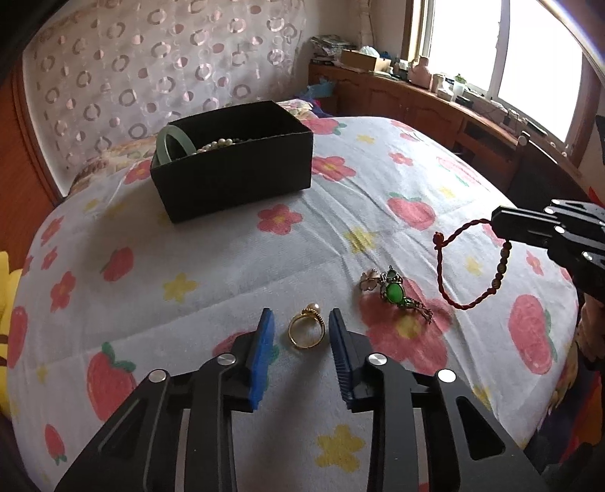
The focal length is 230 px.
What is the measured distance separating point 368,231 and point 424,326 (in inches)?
3.34

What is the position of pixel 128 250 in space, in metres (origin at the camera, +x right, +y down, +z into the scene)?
(-0.148, -0.006, 0.158)

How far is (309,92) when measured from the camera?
1442 mm

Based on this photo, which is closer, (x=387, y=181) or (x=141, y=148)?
(x=387, y=181)

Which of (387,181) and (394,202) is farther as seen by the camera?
(387,181)

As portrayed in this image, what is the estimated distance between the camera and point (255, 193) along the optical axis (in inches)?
7.41

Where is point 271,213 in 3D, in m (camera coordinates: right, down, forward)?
(-0.025, -0.036, 0.187)

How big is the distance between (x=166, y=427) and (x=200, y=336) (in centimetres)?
7.6

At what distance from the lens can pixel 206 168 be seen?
0.151 meters

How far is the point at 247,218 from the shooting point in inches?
7.19

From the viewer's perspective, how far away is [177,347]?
0.115 meters

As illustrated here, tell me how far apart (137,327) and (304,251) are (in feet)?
0.421

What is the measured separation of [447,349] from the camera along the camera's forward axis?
0.387 feet

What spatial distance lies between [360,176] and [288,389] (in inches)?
8.19

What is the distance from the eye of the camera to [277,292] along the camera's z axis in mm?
142

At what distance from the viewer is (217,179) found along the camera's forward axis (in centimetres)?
16.2

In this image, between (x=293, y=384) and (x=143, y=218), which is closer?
(x=293, y=384)
